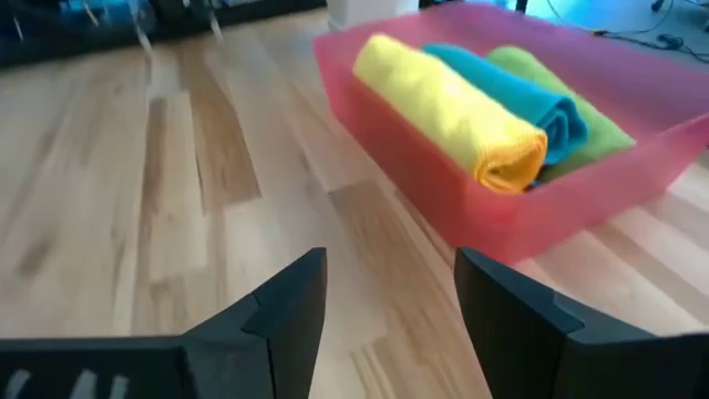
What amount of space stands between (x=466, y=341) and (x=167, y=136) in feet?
1.038

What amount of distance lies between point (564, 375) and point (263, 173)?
0.258 metres

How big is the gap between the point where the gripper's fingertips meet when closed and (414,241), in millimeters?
116

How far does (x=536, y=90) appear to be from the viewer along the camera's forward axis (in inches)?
8.38

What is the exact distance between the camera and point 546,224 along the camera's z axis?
0.617 feet

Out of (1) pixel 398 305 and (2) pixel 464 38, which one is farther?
(2) pixel 464 38

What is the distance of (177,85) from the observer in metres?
0.431

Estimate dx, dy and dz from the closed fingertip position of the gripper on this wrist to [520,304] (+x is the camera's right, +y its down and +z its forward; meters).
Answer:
(0.021, 0.002, -0.040)

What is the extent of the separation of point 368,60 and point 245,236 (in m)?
0.147

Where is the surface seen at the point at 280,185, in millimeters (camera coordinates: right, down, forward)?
(-58, -12, 273)

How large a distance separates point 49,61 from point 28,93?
0.123 m

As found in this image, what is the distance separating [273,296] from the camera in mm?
73

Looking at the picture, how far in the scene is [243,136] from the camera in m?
0.331

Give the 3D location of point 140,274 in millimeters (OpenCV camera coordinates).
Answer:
(-133, 45, 218)

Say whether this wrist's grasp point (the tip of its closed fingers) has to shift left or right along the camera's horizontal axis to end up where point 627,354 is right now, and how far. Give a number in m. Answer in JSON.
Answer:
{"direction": "right", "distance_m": 0.024}

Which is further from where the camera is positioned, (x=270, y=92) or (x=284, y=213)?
(x=270, y=92)

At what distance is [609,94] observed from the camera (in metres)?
0.274

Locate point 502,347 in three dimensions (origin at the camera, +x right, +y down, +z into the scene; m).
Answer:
(0.032, 0.032, 0.077)

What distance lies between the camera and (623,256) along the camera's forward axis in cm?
20.2

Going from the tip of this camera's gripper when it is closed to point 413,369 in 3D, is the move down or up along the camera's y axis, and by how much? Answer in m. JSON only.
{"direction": "down", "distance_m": 0.059}

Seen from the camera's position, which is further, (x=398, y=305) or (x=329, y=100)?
(x=329, y=100)

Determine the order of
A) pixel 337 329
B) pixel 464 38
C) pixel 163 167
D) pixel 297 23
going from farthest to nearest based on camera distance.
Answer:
pixel 297 23, pixel 464 38, pixel 163 167, pixel 337 329

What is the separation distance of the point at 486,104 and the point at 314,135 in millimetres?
169

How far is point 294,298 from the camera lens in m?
0.072

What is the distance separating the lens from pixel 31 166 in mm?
321

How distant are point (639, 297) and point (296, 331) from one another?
19.3 centimetres

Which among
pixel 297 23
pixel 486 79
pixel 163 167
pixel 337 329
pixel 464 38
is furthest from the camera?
pixel 297 23
